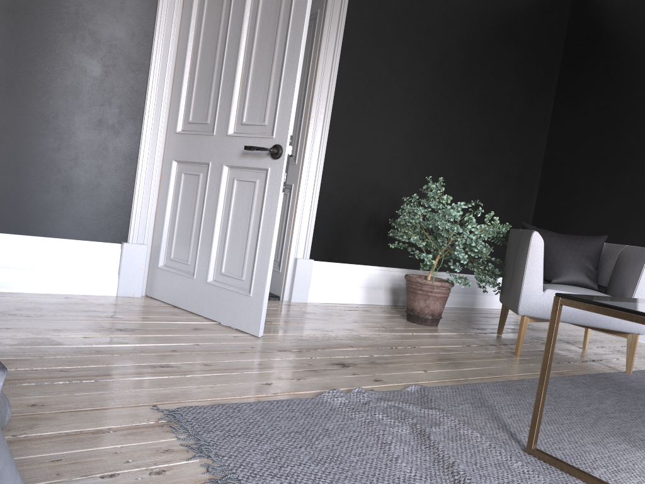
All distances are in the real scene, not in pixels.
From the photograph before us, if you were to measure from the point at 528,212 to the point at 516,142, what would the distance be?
77 centimetres

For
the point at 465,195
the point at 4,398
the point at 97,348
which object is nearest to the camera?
the point at 4,398

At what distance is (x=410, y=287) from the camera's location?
4.15 metres

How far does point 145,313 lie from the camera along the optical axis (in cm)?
314

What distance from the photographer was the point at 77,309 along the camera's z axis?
299cm

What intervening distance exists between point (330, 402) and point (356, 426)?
8.6 inches

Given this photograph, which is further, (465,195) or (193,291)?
(465,195)

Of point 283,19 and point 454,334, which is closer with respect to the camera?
point 283,19

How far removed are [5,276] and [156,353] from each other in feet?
4.30

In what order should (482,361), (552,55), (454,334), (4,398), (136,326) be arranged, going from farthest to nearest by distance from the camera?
(552,55) > (454,334) > (482,361) > (136,326) > (4,398)

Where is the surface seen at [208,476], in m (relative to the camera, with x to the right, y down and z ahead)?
(-0.29, 0.57, 1.44)

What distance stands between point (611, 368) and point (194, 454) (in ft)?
9.90

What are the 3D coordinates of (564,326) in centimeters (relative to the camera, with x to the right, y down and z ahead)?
(227, 69, 525)

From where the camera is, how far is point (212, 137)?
327 centimetres

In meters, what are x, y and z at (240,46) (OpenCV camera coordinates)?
(-0.46, -1.17, 3.15)

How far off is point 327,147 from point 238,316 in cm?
176

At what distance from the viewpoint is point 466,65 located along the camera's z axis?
503cm

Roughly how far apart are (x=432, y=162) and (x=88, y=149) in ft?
9.50

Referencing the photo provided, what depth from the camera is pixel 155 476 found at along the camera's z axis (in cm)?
140

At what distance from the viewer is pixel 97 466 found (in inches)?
55.1

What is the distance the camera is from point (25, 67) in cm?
307

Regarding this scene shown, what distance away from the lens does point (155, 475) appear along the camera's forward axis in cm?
140

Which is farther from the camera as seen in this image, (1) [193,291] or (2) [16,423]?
(1) [193,291]
